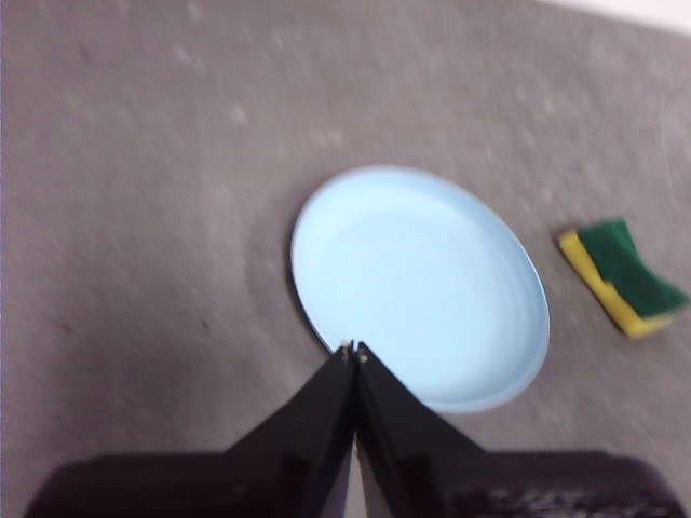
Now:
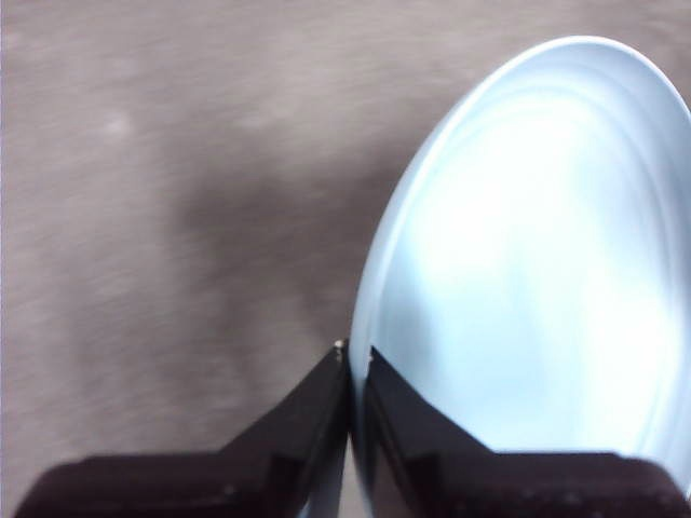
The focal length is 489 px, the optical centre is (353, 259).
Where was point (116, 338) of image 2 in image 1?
[212, 219]
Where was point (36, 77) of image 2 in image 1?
[181, 70]
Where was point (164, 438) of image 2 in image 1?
[236, 280]
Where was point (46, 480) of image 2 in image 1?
on the gripper
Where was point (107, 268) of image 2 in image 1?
[212, 181]
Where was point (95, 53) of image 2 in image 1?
[221, 70]
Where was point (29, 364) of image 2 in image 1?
[154, 218]
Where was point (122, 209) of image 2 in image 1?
[226, 154]
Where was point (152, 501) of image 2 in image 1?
on the gripper
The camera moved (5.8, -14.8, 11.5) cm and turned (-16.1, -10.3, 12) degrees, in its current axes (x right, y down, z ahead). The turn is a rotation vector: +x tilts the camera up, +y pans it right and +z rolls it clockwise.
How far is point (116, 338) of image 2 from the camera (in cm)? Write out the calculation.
In image 1: (212, 219)
Lens distortion: small
Corrected for the turn = (212, 219) rotated by (16.1, 10.3, -12) degrees = (278, 101)
Parallax in y = 101 − 338 = -237 px
Pixels from centre = 101 − 259 = -158 px
Depth = (focal length × move down − pixels from centre × move ahead) / parallax = (489 × (-14.8) − (-158) × 11.5) / (-237) = (-7237.2 − (-1817)) / (-237) = -5420.2 / (-237) = 22.9 cm
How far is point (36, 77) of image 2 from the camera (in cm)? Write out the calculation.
In image 1: (181, 70)
Lens distortion: small
Corrected for the turn = (181, 70) rotated by (16.1, 10.3, -12) degrees = (203, -56)
Parallax in x = 203 − 36 = 167 px
Pixels from centre = 203 − 353 = -150 px
Depth = (focal length × move right − pixels from centre × move ahead) / parallax = (489 × 5.8 − (-150) × 11.5) / 167 = (2836.2 − (-1725)) / 167 = 4561.2 / 167 = 27.3 cm
